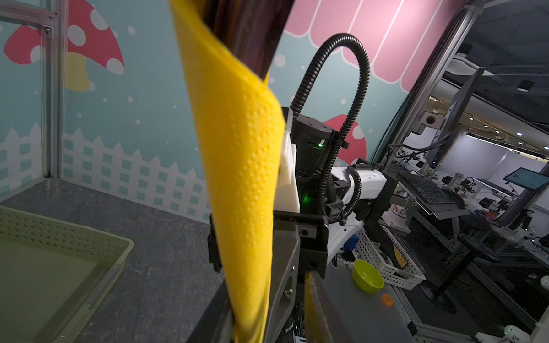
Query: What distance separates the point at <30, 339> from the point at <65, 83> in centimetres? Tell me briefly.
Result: About 58.9 centimeters.
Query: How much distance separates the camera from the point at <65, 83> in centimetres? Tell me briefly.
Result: Close to 59.6 centimeters.
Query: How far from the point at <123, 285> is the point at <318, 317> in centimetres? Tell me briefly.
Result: It's about 58.0 centimeters.
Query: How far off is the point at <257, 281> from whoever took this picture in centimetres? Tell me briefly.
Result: It's about 7.1 centimeters away.
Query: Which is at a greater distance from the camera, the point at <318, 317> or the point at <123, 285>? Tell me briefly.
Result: Looks like the point at <123, 285>.
